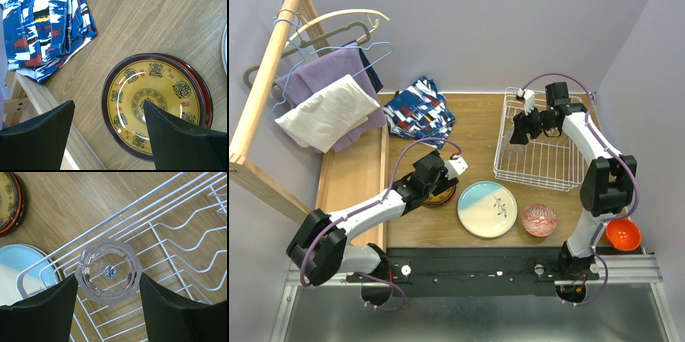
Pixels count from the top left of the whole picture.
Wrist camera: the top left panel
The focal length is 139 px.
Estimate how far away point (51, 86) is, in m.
0.39
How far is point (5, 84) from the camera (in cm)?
57.3
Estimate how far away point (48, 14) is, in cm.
31.0
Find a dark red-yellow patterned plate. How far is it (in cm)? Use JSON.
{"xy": [152, 82], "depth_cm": 20.1}
